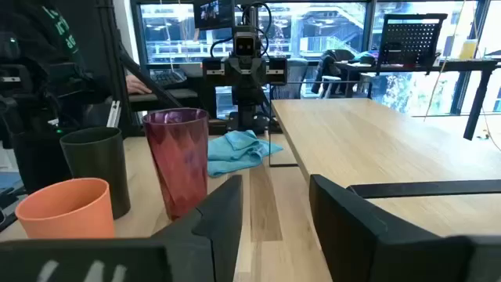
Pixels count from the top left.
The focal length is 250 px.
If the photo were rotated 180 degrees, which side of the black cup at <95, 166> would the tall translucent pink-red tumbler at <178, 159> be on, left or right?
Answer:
left
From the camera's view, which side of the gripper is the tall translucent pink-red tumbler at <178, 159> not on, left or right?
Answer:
right
